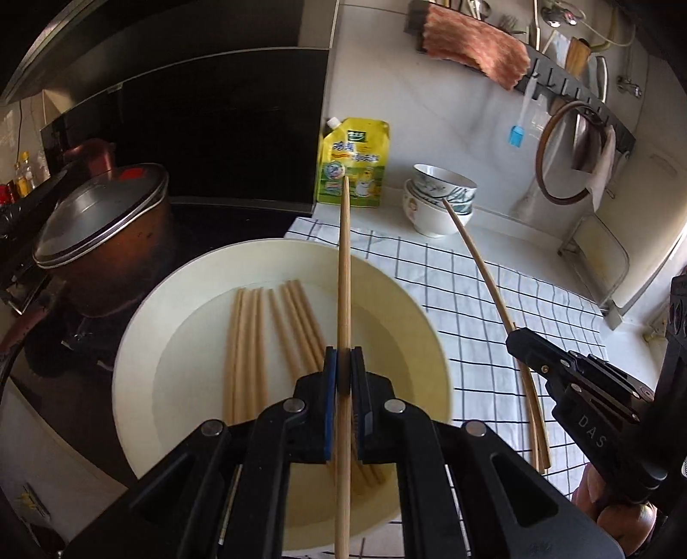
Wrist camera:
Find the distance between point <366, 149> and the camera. Depth: 44.3 cm.
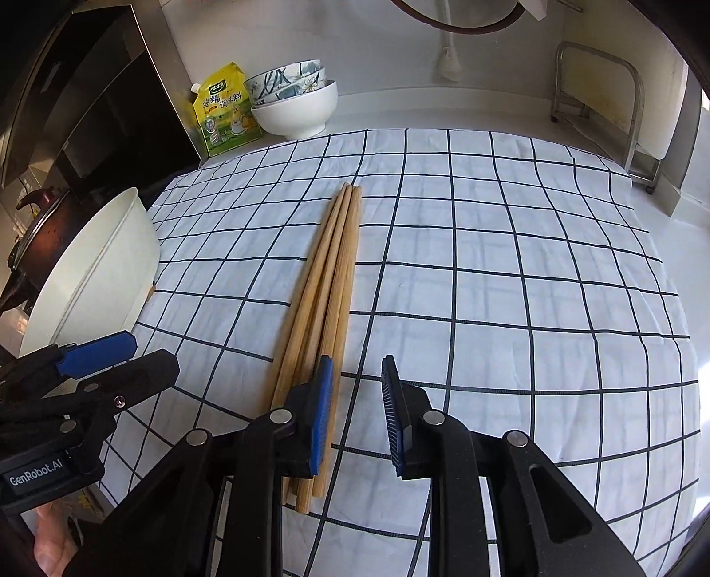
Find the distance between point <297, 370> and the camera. Depth: 14.2 cm.
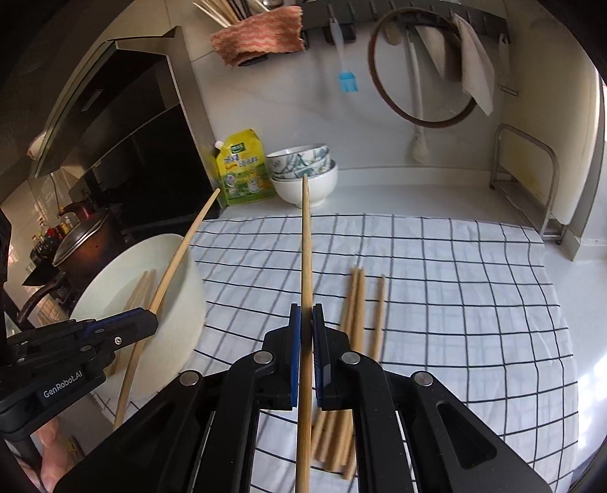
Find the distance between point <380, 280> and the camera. Depth: 28.7 cm.
